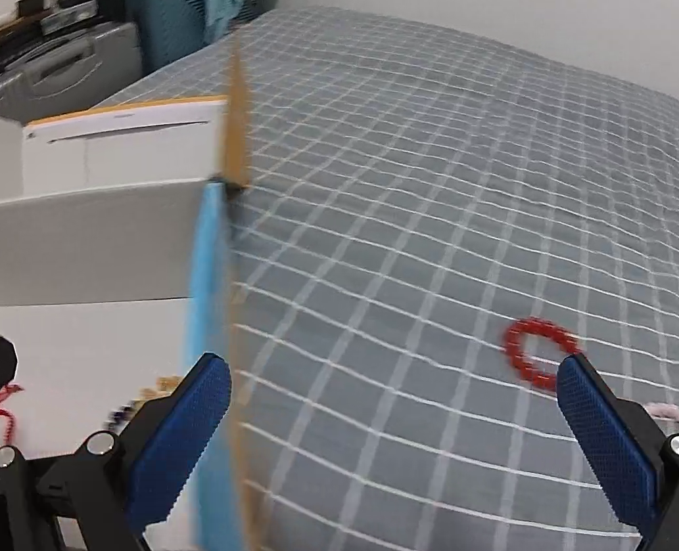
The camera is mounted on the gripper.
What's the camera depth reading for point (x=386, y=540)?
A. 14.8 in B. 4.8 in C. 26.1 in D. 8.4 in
D
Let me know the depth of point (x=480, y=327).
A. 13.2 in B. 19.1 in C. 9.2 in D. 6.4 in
A
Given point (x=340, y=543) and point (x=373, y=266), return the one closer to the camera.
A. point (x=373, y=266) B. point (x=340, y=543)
B
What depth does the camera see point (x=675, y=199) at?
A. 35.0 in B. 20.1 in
B
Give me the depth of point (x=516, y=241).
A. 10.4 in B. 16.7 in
B
